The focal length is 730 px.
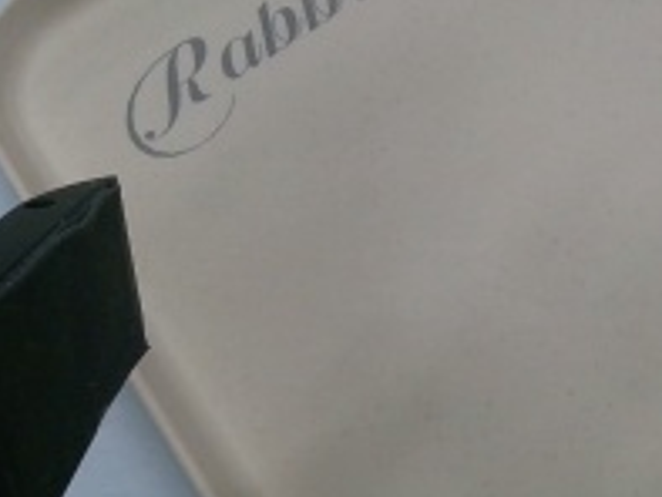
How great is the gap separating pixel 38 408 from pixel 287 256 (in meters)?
0.096

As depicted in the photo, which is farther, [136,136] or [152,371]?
[136,136]

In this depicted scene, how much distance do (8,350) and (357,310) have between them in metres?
0.097

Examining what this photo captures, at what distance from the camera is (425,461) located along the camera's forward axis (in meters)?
0.149

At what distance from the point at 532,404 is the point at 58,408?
0.100 m

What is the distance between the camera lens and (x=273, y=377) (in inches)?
6.33

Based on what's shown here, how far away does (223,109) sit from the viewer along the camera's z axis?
0.191 m

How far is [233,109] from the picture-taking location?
0.626ft

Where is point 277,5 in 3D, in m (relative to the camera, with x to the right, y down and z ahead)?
(-0.014, -0.066, 0.203)

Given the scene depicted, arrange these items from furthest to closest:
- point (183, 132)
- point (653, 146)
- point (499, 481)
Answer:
point (183, 132)
point (653, 146)
point (499, 481)

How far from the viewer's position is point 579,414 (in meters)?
0.148

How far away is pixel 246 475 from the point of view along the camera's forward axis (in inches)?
6.00

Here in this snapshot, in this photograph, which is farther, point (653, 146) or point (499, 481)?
point (653, 146)

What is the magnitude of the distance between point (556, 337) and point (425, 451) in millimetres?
38

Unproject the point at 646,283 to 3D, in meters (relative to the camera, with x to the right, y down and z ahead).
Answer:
(0.070, 0.008, 0.157)

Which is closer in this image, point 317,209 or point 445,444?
point 445,444

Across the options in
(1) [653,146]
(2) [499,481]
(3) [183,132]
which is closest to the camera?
(2) [499,481]

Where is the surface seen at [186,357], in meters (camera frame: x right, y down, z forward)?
(-0.032, 0.025, 0.165)

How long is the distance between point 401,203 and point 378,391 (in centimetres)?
4.6

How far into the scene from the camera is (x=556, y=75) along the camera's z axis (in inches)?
7.15

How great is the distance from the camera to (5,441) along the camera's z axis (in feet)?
0.244

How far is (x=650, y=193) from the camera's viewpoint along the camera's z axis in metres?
0.165

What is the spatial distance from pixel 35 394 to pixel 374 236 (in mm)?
102
